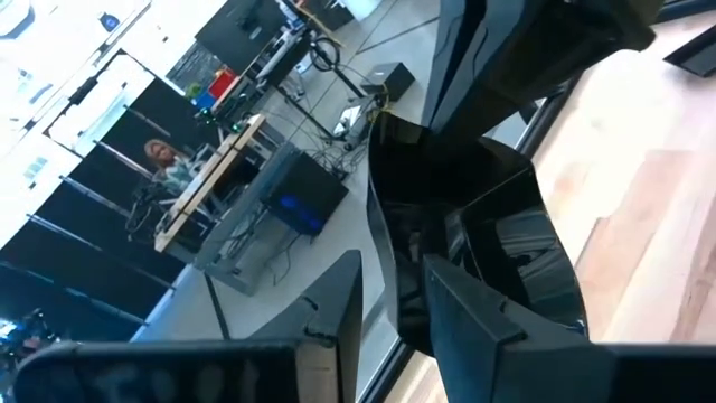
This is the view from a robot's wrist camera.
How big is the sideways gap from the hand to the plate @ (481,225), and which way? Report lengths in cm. 4.1 cm to the right
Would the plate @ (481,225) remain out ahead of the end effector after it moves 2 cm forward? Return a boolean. true
